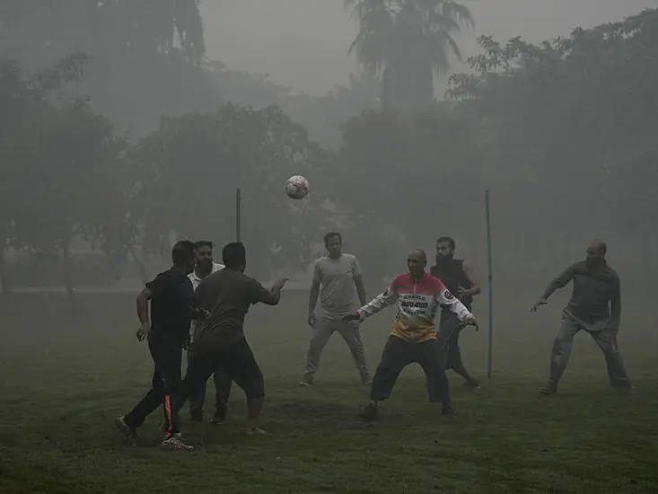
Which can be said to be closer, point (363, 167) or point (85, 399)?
point (85, 399)

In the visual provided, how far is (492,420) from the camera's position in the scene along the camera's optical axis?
32.2ft

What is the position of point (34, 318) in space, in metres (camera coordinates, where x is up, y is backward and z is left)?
(-2.23, -30.30, 9.21)

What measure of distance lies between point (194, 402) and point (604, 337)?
5.09 m

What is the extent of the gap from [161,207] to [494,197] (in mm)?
14114

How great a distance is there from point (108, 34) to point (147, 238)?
1858cm

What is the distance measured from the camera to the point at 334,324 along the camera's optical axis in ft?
40.6

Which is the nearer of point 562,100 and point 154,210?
point 154,210

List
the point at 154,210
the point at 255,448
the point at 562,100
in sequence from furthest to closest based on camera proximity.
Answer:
the point at 562,100 → the point at 154,210 → the point at 255,448

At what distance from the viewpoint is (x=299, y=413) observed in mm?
10385

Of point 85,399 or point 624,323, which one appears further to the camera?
point 624,323

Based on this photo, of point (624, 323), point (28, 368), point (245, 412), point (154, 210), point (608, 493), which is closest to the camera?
point (608, 493)

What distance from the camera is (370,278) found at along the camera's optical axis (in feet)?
118

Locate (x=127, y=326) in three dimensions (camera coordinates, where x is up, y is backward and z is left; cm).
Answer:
(-225, -2744, 570)

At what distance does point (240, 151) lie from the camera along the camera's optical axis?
32392 mm

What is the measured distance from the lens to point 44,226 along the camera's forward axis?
28.9 m

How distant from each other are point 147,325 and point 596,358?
9859mm

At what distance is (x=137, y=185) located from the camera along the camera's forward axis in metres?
36.2

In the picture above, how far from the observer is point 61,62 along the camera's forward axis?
3084 cm

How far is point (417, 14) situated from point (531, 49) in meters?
13.0

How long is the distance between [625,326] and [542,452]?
18.3m

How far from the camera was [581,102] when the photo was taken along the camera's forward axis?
1509 inches

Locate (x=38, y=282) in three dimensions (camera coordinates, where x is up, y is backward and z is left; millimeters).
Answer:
(-1411, -38534, 11572)
